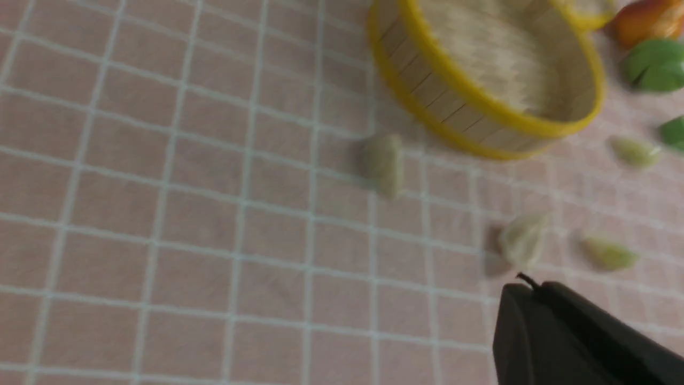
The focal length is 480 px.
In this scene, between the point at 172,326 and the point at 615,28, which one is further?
the point at 615,28

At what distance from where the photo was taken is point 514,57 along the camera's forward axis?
1.598 ft

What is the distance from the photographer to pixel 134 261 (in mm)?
283

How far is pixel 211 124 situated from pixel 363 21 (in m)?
0.193

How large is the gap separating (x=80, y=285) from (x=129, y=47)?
0.542 ft

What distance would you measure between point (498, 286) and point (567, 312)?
316 millimetres

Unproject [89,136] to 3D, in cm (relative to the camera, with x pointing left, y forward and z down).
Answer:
(15.7, 29.8, -3.8)

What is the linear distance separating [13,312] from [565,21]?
52.2cm

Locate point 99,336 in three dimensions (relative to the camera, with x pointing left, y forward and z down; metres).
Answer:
(0.133, 0.262, 0.075)

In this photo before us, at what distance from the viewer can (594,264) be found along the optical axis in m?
0.469

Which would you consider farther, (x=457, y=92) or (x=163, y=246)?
(x=457, y=92)

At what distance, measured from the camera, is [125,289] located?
276mm

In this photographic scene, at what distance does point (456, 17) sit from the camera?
1.552 ft

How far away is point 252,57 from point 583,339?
337 mm

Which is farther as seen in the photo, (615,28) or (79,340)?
(615,28)

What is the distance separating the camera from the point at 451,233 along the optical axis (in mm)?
400

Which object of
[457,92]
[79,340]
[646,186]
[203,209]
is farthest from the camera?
[646,186]

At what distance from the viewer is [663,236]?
544 mm

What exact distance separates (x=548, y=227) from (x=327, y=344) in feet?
0.853

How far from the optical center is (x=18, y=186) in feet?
0.889

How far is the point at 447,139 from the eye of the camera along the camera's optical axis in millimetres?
426

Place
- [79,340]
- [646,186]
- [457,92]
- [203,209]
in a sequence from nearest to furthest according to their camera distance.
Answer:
[79,340] < [203,209] < [457,92] < [646,186]

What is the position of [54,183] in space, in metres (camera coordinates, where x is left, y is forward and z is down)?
(0.168, 0.280, -0.009)
